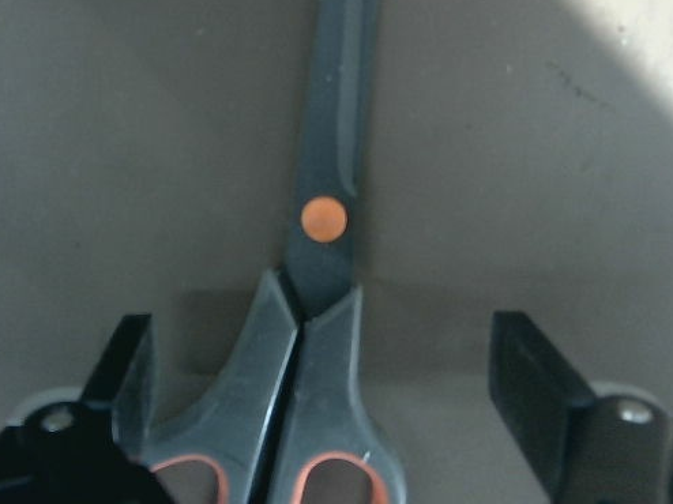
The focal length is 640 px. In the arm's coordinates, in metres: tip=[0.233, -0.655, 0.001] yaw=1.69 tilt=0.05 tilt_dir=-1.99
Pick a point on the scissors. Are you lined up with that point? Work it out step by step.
Scissors: pixel (319, 245)
Going straight down, the gripper lands at: (323, 329)
Offset right in the image ≈ -0.001 m
Offset up in the image ≈ 0.024 m
Image right, in the arm's axes = (cos(yaw), sin(yaw)) = (cos(1.69), sin(1.69)) = (-0.119, 0.993)
Image up, in the arm's axes = (-sin(yaw), cos(yaw)) = (-0.993, -0.119)
Move = offset right × image right + offset up × image up = -0.001 × (-0.119, 0.993) + 0.024 × (-0.993, -0.119) = (-0.024, -0.004) m
New position = tip + move = (0.233, -0.655) + (-0.024, -0.004) = (0.209, -0.659) m
Length of the move = √((-0.024)² + (-0.004)²) = 0.024 m
Lined up (within 0.02 m)? 0.024 ≥ 0.02, so no
